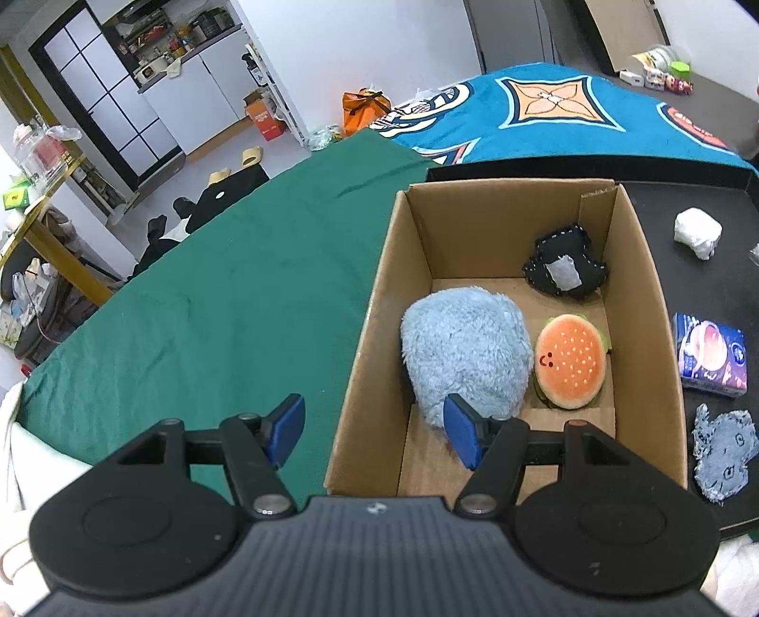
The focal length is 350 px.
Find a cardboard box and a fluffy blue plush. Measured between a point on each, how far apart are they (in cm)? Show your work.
Cardboard box: at (467, 232), depth ≈ 23.4 cm
Fluffy blue plush: at (465, 339), depth ≈ 16.8 cm
Difference in the image plane ≈ 7.2 cm
Depth difference = 23.4 - 16.8 = 6.6 cm
Total distance = √(difference in the image plane² + depth difference²) = √(7.2² + 6.6²) = 9.8 cm
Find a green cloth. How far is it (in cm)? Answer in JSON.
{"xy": [251, 313], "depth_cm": 36.7}
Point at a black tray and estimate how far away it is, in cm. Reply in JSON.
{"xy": [662, 193], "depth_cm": 25.0}
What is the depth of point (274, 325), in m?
0.34
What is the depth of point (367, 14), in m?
0.99
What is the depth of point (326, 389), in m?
0.28
